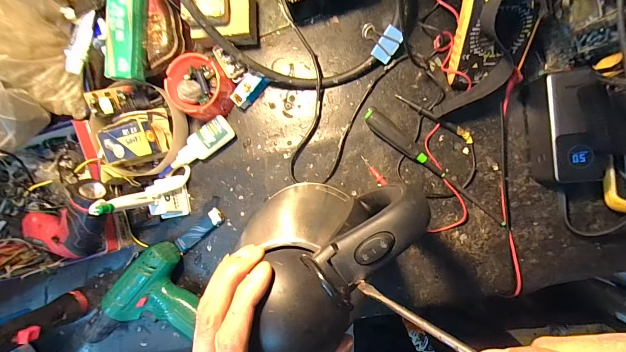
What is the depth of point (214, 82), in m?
0.40
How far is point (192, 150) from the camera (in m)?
0.42
